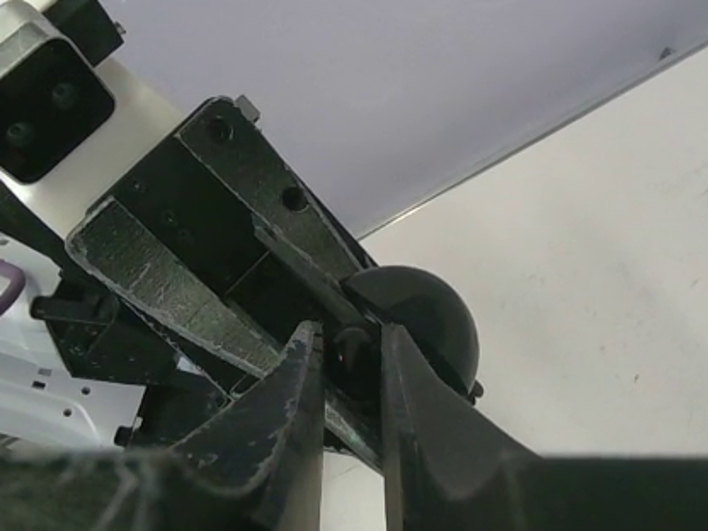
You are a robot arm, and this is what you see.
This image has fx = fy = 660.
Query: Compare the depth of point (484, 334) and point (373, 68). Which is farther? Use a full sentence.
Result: Of point (484, 334) and point (373, 68), the one farther from the camera is point (373, 68).
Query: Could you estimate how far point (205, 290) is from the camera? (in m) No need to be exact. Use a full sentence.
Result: The camera depth at point (205, 290) is 0.20 m.
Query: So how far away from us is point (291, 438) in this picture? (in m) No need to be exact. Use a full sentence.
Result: The range from the camera to point (291, 438) is 0.08 m.
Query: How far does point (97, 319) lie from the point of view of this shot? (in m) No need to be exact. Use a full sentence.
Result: In camera coordinates, point (97, 319) has a depth of 0.33 m.
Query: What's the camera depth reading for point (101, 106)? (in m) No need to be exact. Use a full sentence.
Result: Along the camera's viewing axis, point (101, 106) is 0.22 m out.
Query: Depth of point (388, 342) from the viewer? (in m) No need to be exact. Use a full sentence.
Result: Point (388, 342) sits 0.13 m from the camera.
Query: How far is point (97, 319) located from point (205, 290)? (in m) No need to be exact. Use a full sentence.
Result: distance from point (97, 319) to point (205, 290) is roughly 0.15 m
